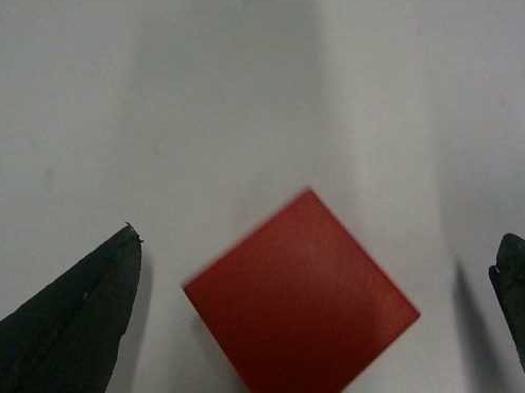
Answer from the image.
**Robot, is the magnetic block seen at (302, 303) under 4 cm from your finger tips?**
yes

